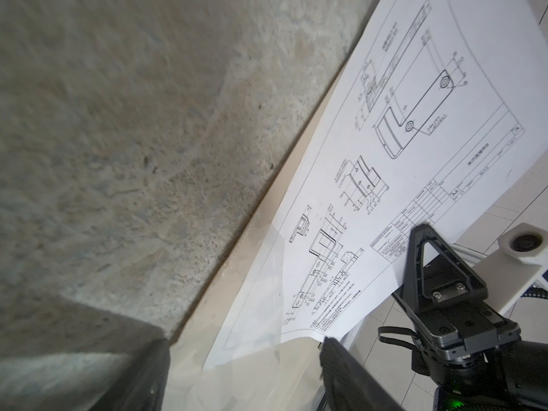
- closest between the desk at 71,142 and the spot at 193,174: desk at 71,142
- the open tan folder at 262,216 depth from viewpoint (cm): 11.2
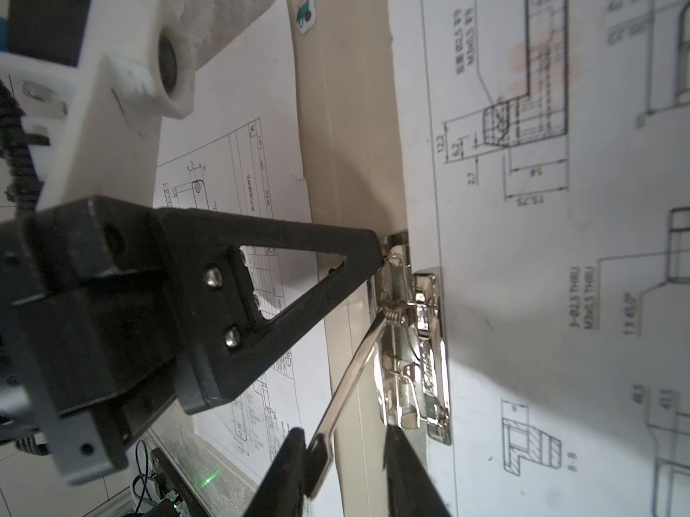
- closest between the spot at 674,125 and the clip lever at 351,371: spot at 674,125
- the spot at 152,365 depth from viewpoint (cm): 8.0
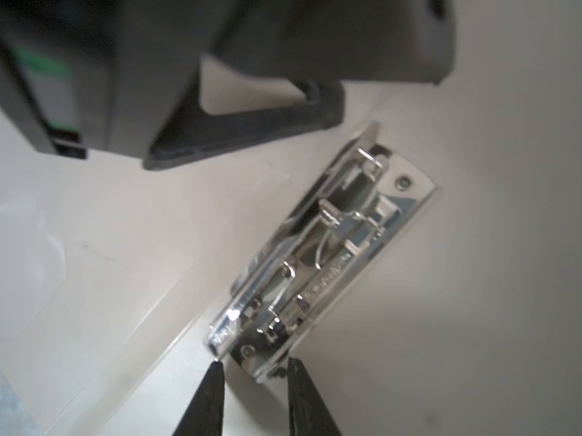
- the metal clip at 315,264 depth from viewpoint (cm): 10.2
